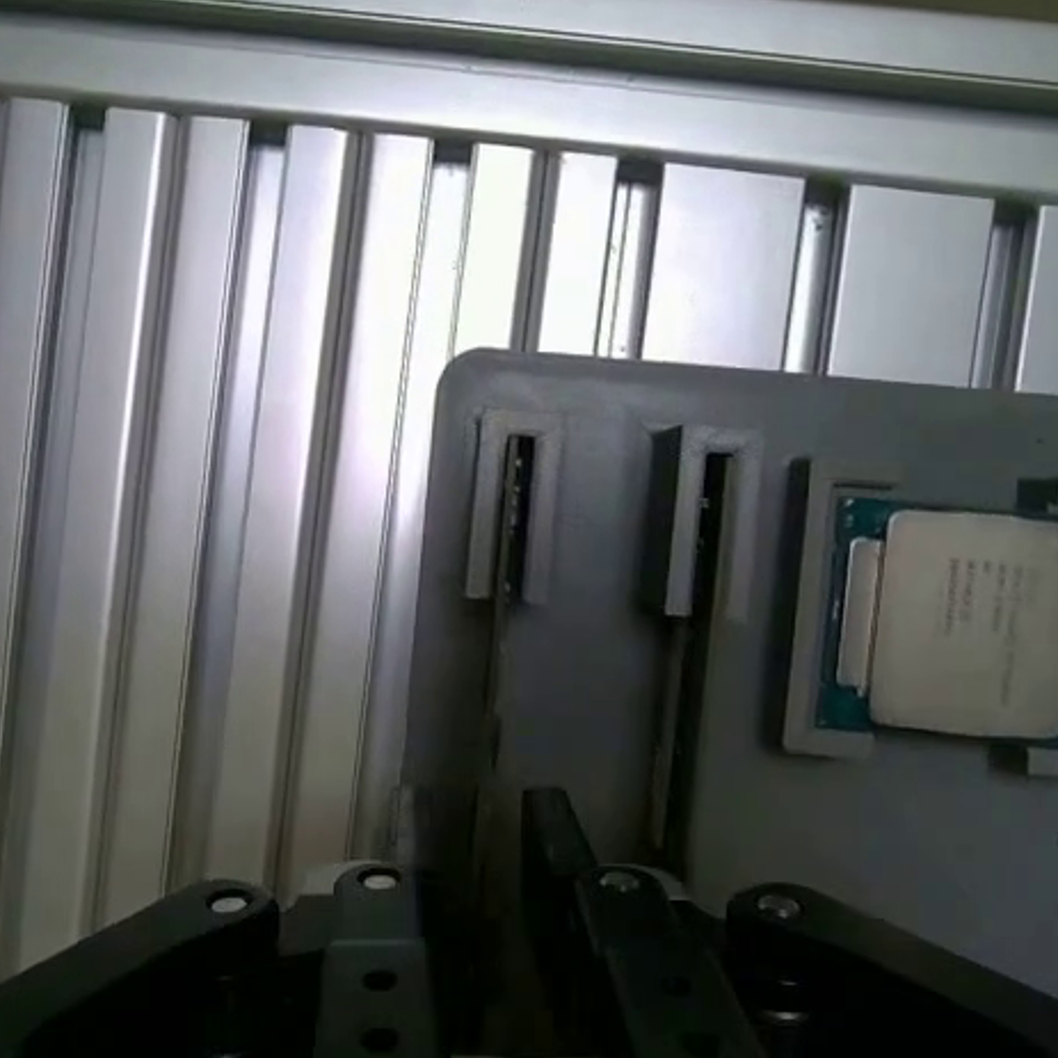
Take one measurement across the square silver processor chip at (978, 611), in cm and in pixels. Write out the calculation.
Physical span ≈ 4.2 cm
Edges: (963, 735), (990, 515)
Span in the image = √((990 - 963)² + (735 - 515)²) = 222 px
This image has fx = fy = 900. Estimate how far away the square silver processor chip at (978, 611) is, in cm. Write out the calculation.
Distance = focal length · physical span / span in the image = 900 · 4.2 / 222 = 17.0 cm
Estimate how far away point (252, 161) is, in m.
0.198
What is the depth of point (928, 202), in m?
0.188
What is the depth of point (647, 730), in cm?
18.6
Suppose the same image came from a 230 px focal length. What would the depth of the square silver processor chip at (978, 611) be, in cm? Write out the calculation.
Distance = focal length · physical span / span in the image = 230 · 4.2 / 222 = 4.4 cm
